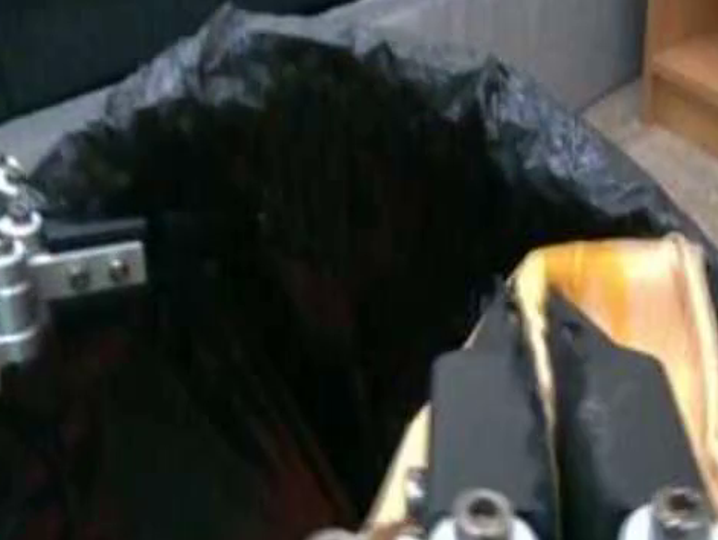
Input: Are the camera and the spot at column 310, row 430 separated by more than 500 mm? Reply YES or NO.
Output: NO
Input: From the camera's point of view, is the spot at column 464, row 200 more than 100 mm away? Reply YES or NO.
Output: YES
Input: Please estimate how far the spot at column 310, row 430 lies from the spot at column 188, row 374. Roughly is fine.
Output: Around 44 mm, point to point.
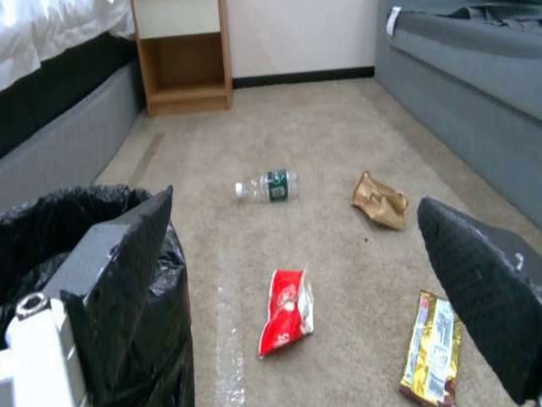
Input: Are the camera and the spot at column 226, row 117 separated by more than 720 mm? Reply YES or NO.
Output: YES
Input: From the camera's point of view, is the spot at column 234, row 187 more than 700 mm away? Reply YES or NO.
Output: YES
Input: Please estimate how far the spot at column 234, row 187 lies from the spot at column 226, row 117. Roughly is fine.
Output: Around 569 mm, point to point.
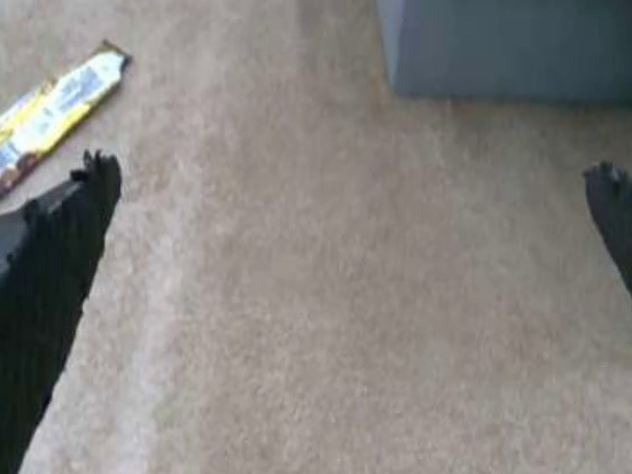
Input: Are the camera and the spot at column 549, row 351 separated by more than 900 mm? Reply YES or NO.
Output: NO
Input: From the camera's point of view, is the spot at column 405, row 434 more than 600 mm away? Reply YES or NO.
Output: NO
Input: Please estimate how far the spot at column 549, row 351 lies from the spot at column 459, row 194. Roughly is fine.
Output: Around 145 mm, point to point.
